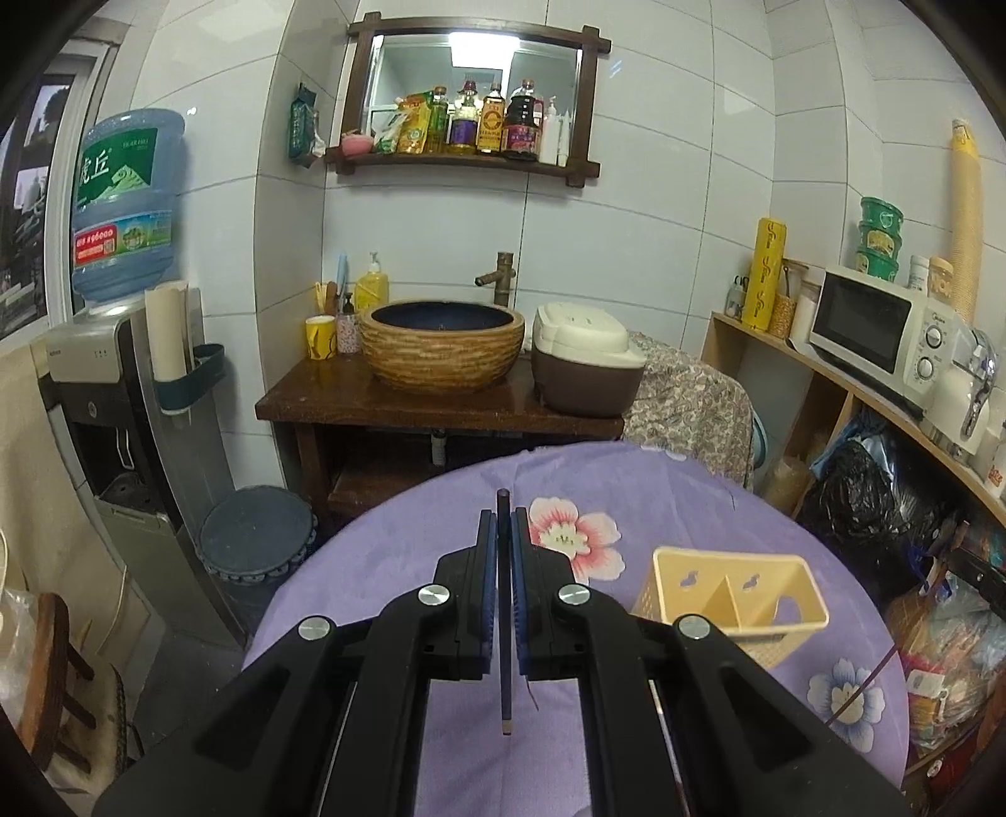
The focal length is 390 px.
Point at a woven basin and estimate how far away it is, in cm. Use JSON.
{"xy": [439, 346], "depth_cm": 71.6}
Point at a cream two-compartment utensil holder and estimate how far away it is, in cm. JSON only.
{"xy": [734, 596], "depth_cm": 25.0}
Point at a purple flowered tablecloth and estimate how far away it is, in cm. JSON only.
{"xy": [661, 501], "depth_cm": 51.9}
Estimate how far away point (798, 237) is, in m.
0.883
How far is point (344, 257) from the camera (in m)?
0.964
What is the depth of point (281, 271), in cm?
75.4
